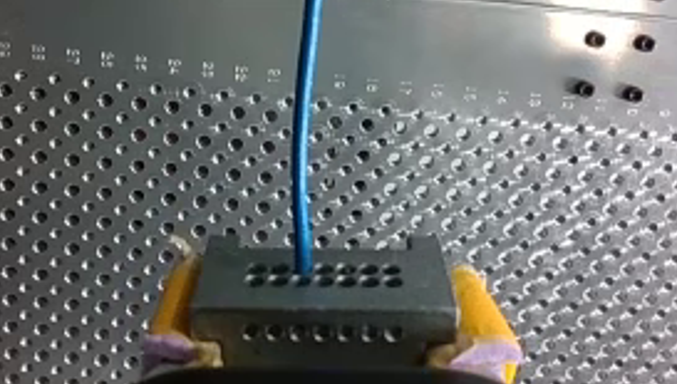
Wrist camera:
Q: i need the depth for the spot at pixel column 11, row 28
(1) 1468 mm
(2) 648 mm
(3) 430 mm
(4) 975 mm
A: 3
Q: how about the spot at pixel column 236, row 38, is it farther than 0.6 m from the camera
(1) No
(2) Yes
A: 1
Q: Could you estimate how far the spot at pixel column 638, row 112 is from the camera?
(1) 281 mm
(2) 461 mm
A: 2
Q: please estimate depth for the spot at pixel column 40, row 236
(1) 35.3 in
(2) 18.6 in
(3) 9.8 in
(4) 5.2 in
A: 2
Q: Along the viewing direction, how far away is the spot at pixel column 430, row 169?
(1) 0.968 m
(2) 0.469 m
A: 2
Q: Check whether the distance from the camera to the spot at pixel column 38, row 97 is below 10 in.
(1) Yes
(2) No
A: 2
